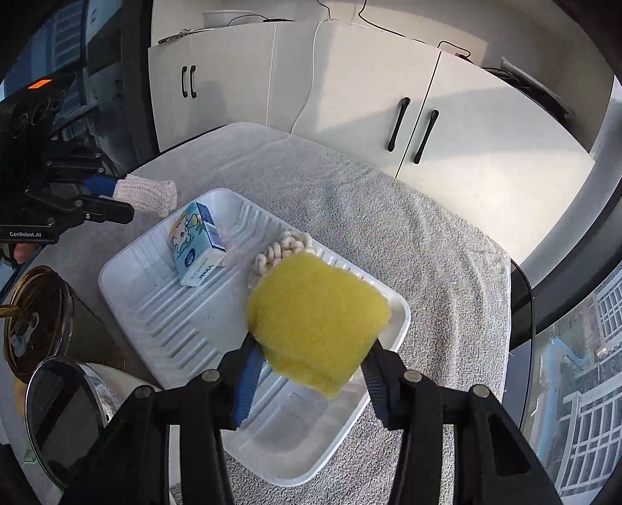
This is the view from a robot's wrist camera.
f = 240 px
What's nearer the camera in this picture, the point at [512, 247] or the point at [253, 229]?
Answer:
The point at [253, 229].
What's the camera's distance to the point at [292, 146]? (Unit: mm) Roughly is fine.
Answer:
454 mm.
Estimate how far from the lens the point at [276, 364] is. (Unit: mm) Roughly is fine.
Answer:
95 mm.
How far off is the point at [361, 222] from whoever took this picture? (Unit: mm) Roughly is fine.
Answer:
325 mm.
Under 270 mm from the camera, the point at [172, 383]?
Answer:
Yep.
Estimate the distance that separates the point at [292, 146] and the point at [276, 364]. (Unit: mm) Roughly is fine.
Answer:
446 mm.
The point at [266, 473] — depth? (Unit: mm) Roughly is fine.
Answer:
107 mm.
